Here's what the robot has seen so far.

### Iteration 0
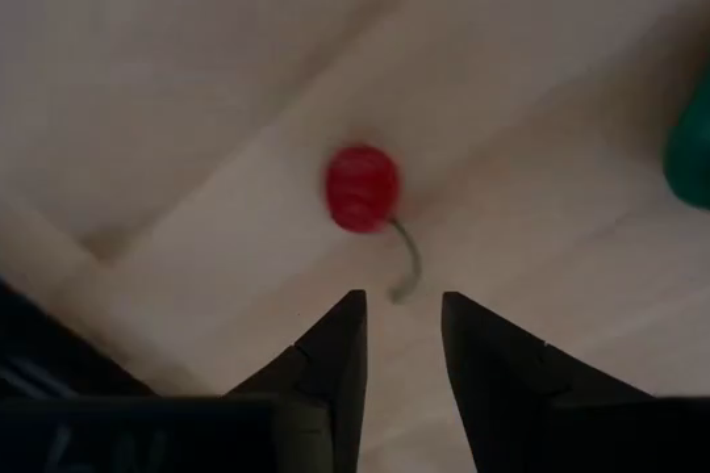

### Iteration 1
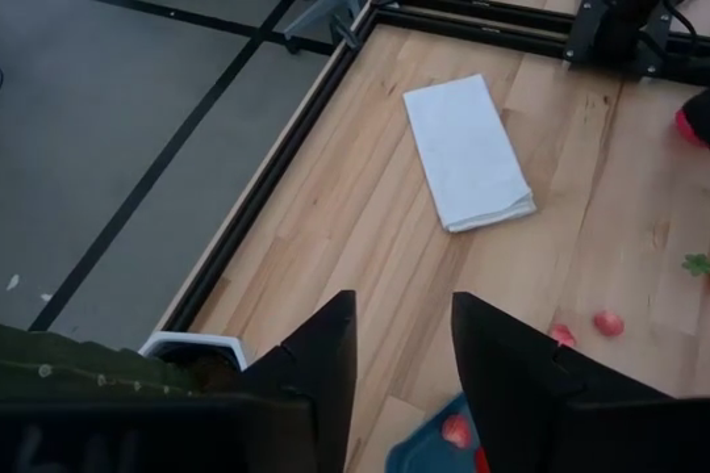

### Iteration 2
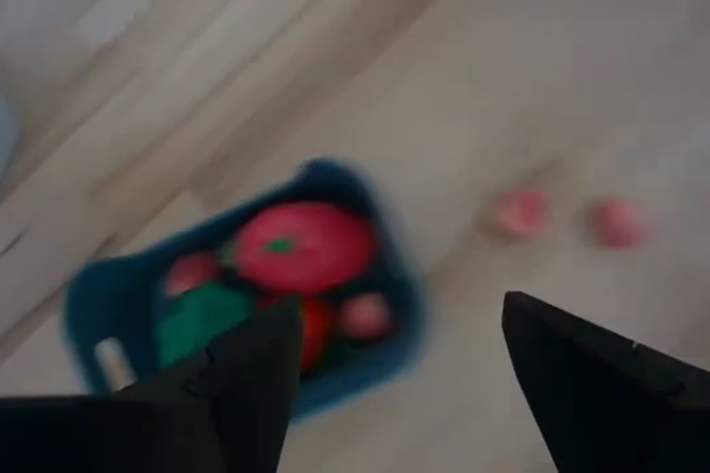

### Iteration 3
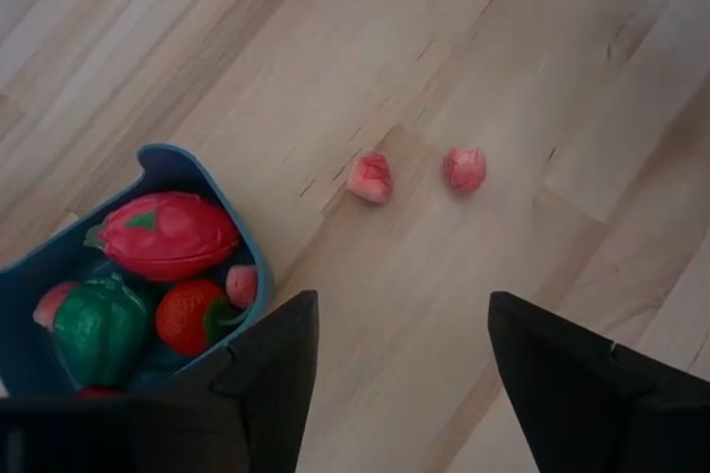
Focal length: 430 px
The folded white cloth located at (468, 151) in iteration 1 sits 56.7 cm from the camera.
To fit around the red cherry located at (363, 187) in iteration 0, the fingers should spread 2.3 cm.
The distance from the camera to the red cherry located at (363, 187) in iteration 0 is 12.5 cm.
